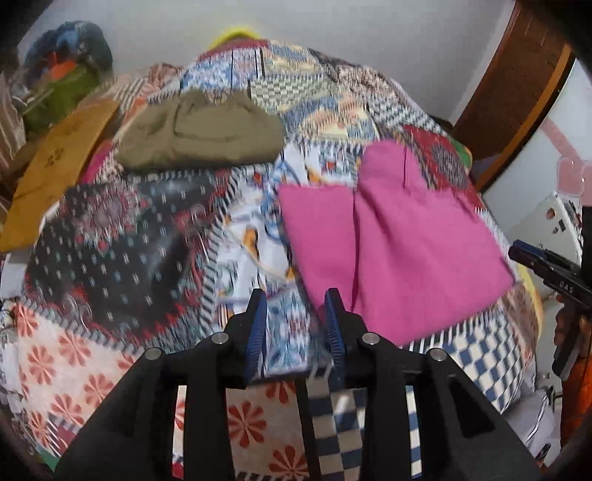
Of the surface at (135, 165) and the patchwork quilt near (122, 241), the one in front from the camera's view is the patchwork quilt near (122, 241).
Along the camera's viewing axis, the surface at (167, 328) is 0.167 m out.
The camera's distance to the surface at (247, 393) comes out to 0.132 m.
From the lens, the surface at (421, 347) is about 0.146 m away.
In this image, the depth of the surface at (411, 293) is roughly 0.160 m.
